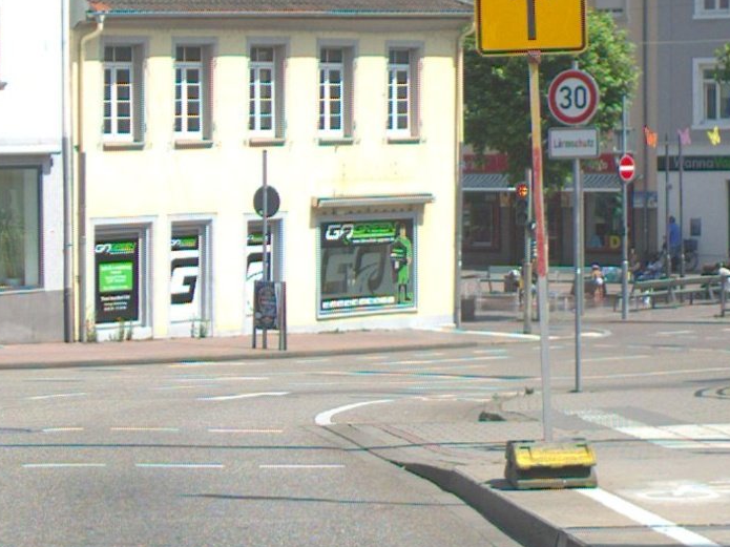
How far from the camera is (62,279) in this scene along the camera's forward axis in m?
65.8

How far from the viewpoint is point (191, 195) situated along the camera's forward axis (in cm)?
6839

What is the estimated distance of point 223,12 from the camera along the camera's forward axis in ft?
224

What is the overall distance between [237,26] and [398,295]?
25.7 ft

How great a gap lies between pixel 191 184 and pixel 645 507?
5173 cm

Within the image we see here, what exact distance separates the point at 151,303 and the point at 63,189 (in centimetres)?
338

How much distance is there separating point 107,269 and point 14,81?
14.7 feet

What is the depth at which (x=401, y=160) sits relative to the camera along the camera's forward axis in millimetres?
74069

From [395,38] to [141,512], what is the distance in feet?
183

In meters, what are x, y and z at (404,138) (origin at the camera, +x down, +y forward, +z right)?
(-2.76, 74.00, 0.81)

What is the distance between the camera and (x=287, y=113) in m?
71.1

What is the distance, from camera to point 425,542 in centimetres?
1686

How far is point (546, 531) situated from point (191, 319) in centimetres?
5173

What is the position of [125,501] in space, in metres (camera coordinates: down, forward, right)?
(1.18, 18.80, -1.25)

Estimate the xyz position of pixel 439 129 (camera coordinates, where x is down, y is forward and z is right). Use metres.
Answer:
(-3.00, 75.44, 1.56)

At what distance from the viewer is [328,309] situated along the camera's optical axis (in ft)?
237

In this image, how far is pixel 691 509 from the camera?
16.9 m

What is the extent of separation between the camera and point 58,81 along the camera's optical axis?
213ft
